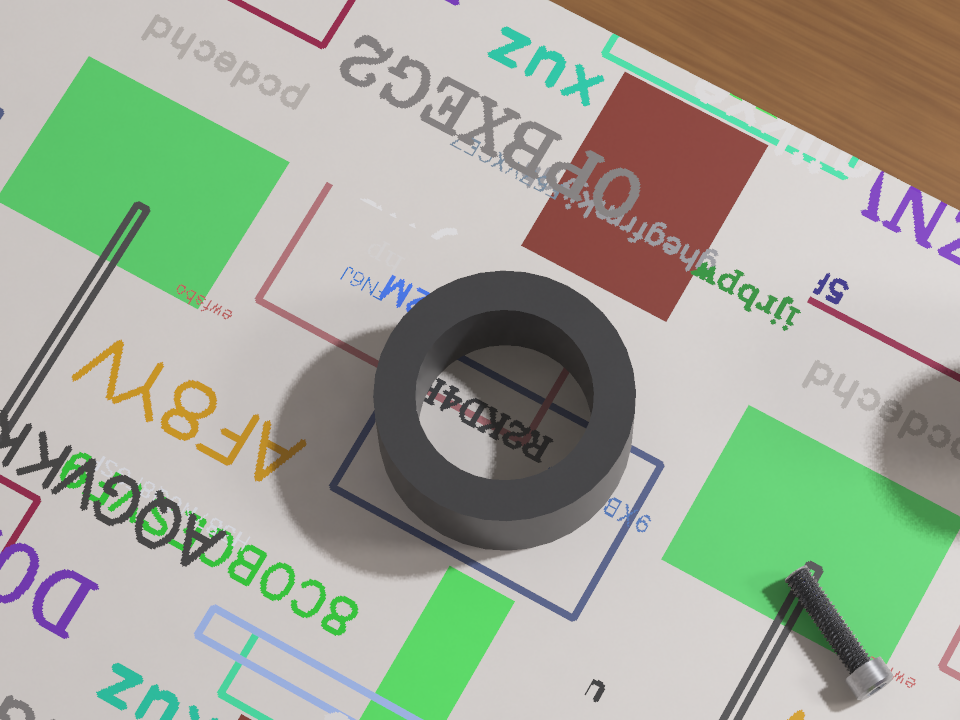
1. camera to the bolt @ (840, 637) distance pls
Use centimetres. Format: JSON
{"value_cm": 144}
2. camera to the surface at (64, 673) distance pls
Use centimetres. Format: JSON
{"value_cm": 146}
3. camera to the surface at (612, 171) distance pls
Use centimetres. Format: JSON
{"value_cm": 153}
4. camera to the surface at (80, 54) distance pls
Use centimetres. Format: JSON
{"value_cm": 155}
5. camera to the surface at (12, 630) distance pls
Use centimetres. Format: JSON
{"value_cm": 146}
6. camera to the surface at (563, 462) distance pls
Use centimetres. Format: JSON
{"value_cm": 143}
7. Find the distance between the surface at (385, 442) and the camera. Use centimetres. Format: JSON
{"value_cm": 144}
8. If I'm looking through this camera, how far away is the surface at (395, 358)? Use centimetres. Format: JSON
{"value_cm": 145}
